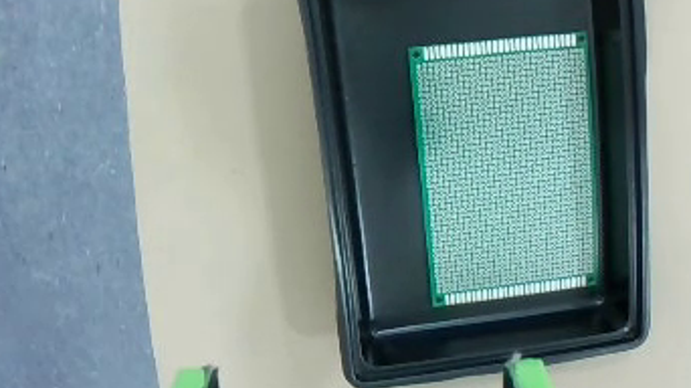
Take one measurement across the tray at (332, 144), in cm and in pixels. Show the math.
True size ≈ 13.4 cm
Edge pixels: (325, 165), (646, 125)
Apparent size = sqrt((646 - 325)^2 + (165 - 125)^2) = 323 px
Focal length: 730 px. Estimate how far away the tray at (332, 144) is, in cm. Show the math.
Depth = focal length * true size / apparent size = 730 * 13.4 / 323 = 30.3 cm
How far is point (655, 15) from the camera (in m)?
0.31
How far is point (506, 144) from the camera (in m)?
0.32
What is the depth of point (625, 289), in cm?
31.2
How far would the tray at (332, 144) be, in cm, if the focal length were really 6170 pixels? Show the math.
Depth = focal length * true size / apparent size = 6170 * 13.4 / 323 = 256.0 cm
